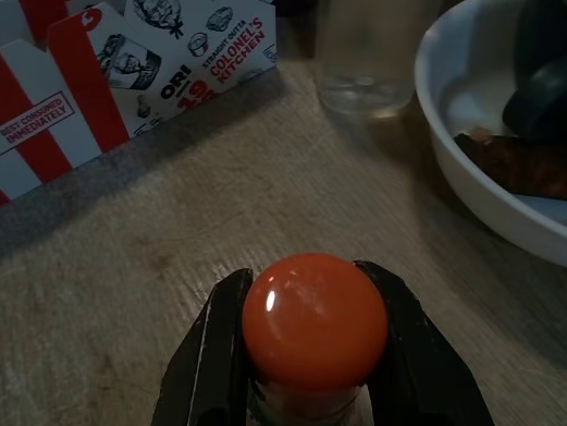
Input: Estimate how far from the lens point (545, 165) is. Measure in cm. Roughly is fine. Format: JSON
Output: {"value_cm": 20}
Input: depth from camera for point (490, 166)
Measure in cm. Roughly is fine. Format: JSON
Output: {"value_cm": 21}
Input: Depth estimate for point (386, 284), please. Measure in cm. Roughly is fine. Format: JSON
Output: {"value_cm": 9}
Input: Which one's nearer, point (50, 413) or the round orange cap at (315, 320)? Format: JSON
Output: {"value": "round orange cap at (315, 320)"}
Input: I'd like the distance from the camera to point (38, 74). Measure in cm. Roughly is fine. Format: JSON
Output: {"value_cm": 19}
